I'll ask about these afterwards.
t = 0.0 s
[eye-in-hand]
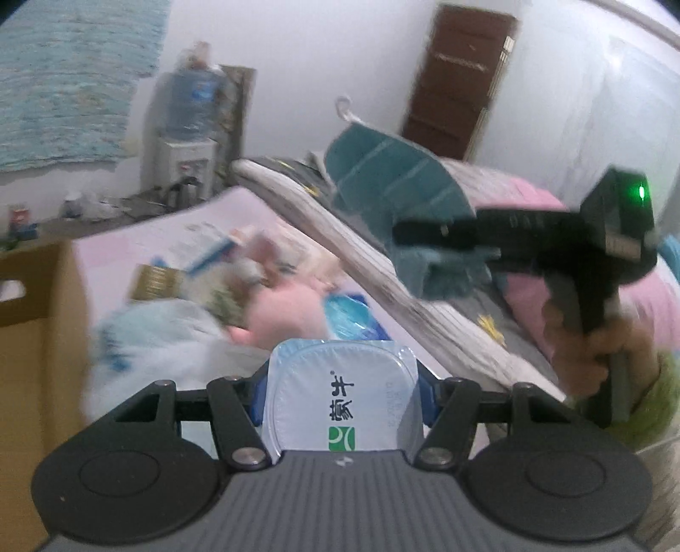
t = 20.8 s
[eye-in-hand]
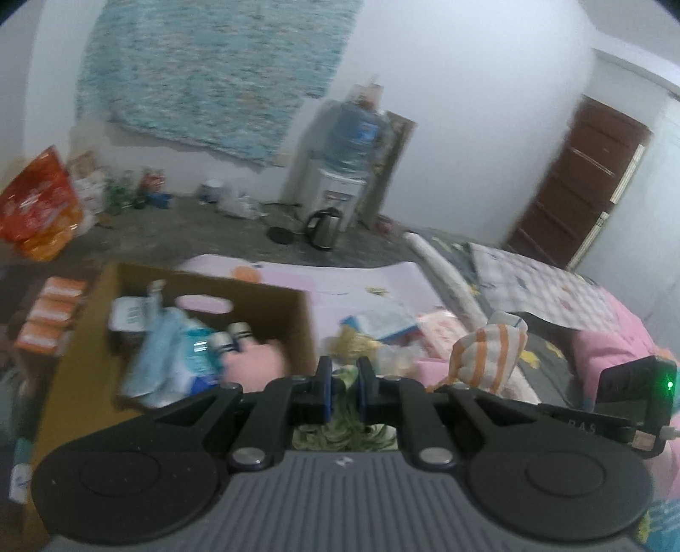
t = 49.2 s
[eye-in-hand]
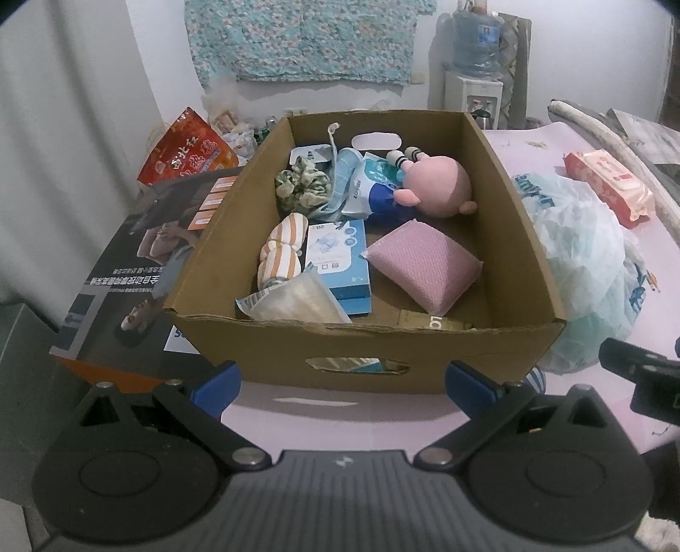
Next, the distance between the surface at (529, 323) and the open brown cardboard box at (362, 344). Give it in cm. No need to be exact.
12 centimeters
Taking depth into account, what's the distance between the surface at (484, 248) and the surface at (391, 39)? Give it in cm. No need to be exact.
166 centimeters
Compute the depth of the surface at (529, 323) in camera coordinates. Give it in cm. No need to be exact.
20 centimeters
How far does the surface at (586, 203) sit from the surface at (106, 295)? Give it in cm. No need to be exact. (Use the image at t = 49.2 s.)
72 centimeters
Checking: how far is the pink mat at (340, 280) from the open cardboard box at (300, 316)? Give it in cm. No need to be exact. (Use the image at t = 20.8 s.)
31 centimeters
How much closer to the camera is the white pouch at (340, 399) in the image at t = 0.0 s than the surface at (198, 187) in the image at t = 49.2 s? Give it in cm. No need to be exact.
55 centimeters
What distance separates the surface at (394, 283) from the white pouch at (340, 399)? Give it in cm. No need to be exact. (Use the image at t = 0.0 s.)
42 centimeters
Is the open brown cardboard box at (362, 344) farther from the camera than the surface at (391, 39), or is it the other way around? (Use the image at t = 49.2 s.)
the surface at (391, 39)
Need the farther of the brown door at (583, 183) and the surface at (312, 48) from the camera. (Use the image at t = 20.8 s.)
the brown door at (583, 183)
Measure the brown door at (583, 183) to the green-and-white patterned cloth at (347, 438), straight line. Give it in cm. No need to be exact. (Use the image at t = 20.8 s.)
318 centimeters
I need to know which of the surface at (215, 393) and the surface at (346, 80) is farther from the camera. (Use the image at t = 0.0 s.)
the surface at (346, 80)
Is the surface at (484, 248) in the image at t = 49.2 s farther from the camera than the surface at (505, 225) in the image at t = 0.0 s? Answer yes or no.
yes
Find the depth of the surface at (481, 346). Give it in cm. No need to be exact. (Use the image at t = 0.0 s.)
44 centimeters
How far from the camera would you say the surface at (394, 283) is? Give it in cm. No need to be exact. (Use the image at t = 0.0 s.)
51 centimeters
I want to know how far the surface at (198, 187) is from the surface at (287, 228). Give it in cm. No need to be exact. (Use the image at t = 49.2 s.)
44 centimeters
